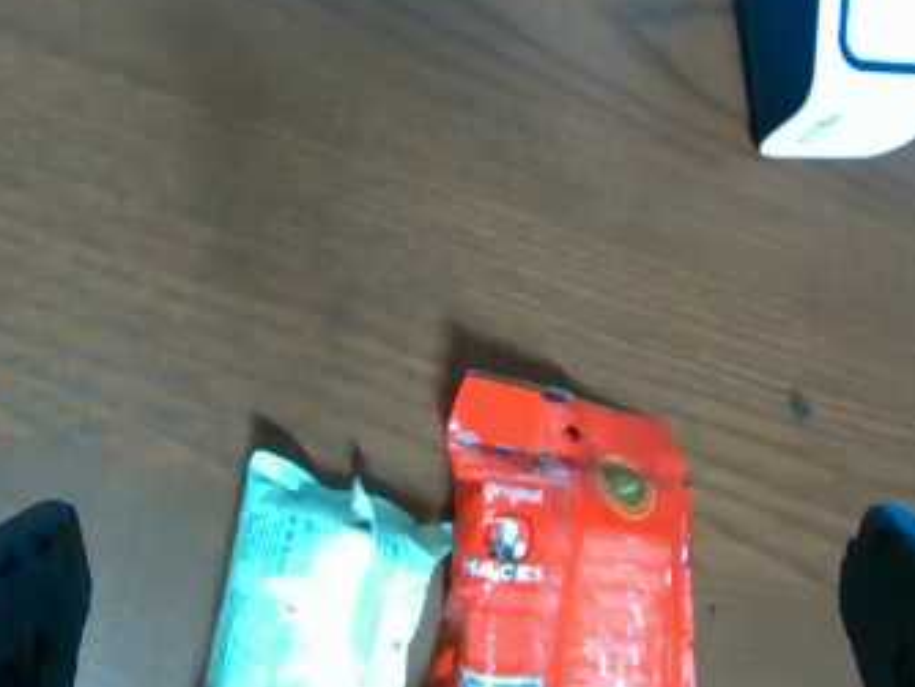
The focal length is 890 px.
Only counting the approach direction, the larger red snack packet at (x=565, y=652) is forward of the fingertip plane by 16 cm.
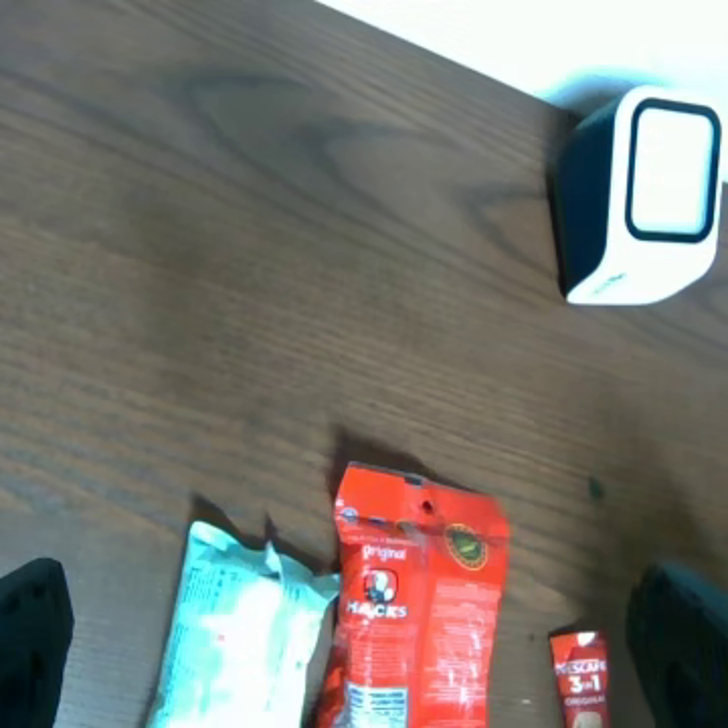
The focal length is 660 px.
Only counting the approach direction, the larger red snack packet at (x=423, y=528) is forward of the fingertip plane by 21 cm.
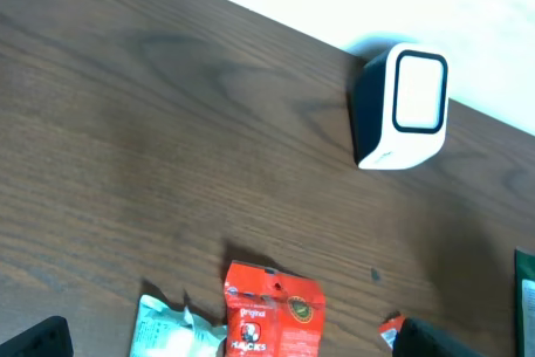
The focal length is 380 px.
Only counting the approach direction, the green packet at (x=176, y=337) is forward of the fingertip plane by 17 cm.
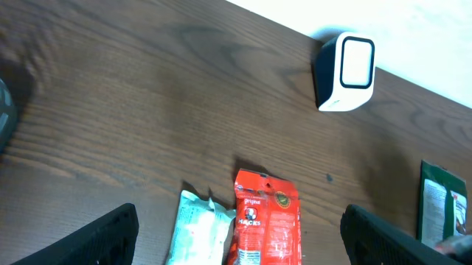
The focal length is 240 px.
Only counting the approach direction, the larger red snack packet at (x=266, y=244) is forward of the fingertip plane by 16 cm.
